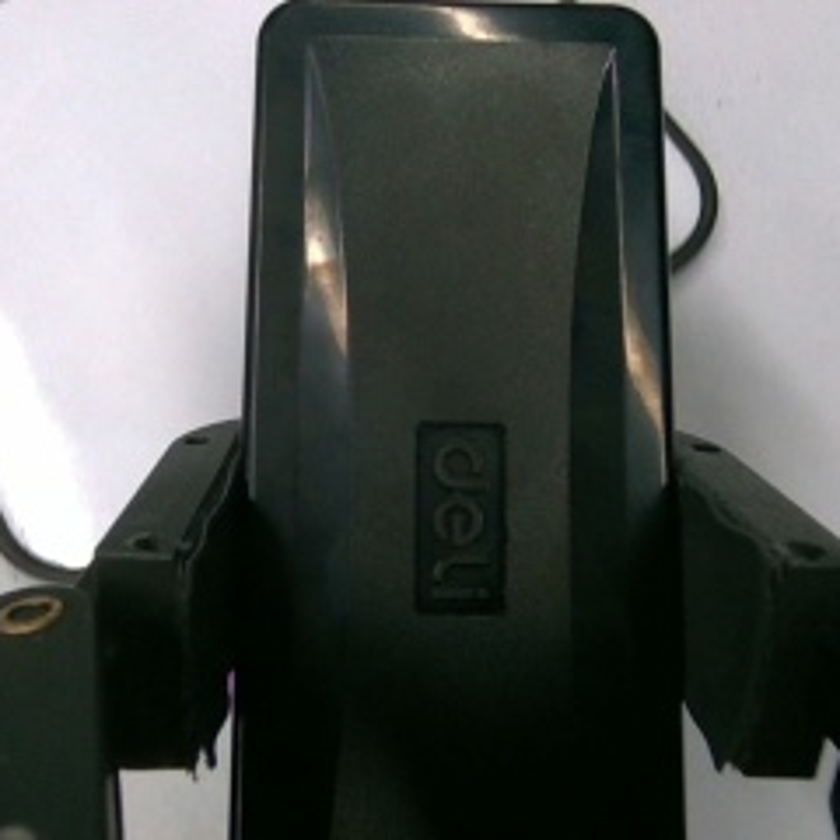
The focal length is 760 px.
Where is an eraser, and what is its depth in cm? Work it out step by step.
Pixel: (460, 435)
Opposite edges: (246, 419), (670, 419)
Size in pixels = 670 − 246 = 424 px
Physical size ≈ 4.4 cm
Depth = focal length × physical size / size in pixels = 760 × 4.4 / 424 = 7.9 cm
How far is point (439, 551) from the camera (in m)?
0.08
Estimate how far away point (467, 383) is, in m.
0.08
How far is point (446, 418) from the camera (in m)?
0.08
